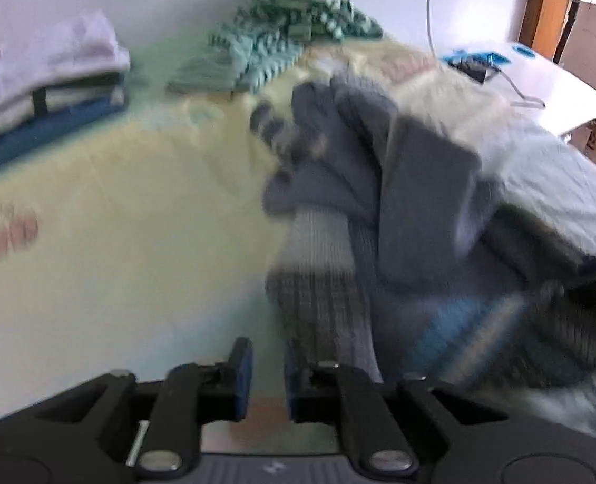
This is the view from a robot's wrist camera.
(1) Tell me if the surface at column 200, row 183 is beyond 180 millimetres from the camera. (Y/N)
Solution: Y.
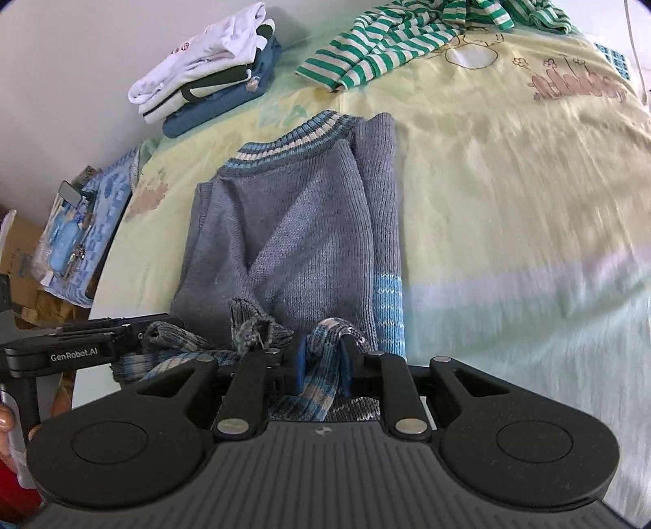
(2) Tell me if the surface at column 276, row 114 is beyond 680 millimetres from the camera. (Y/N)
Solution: N.
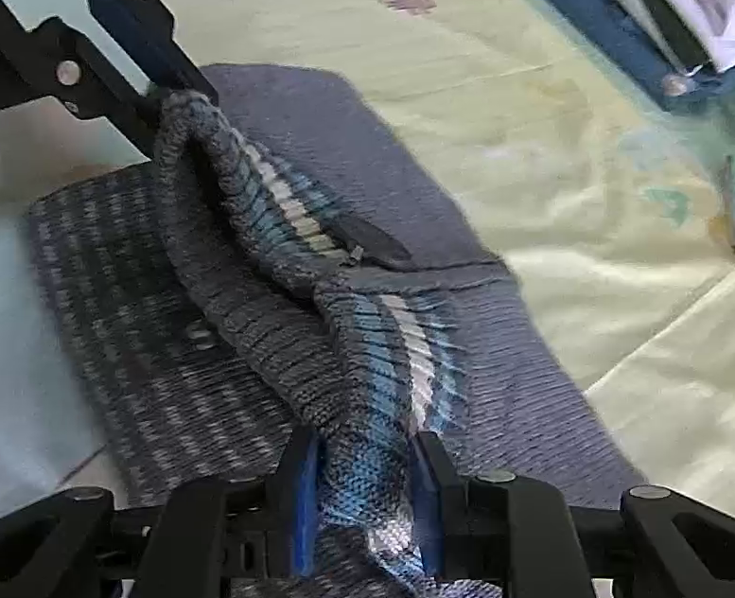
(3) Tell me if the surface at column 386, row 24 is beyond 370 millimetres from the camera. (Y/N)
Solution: Y.
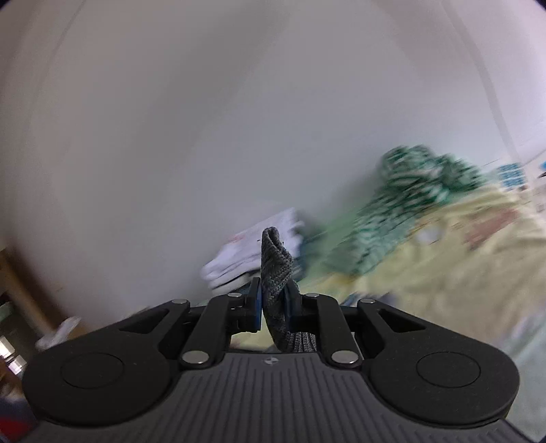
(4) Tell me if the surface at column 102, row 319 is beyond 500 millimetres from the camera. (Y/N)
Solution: Y.
